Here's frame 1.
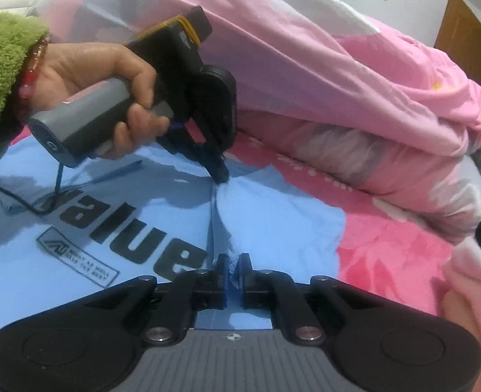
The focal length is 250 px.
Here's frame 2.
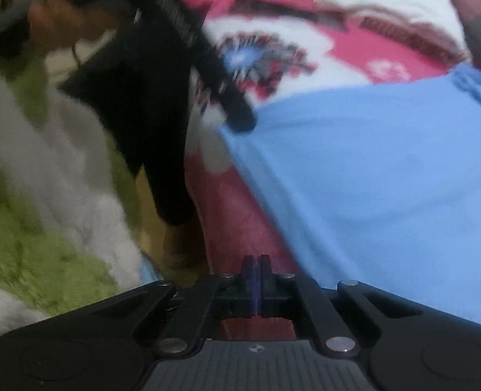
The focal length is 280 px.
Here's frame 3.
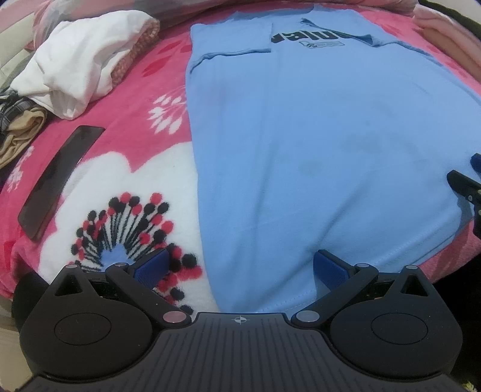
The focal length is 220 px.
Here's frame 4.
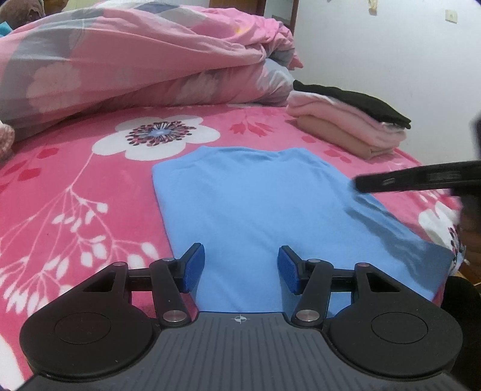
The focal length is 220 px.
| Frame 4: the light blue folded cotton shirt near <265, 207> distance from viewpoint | 209 millimetres |
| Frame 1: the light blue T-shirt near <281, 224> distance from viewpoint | 255 millimetres |
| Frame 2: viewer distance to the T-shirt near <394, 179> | 182 millimetres |
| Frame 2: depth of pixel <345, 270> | 139 millimetres |
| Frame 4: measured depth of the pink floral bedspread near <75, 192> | 210 millimetres |
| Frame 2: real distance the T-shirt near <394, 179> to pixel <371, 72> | 168 millimetres |
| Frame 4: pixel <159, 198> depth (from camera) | 207 millimetres |
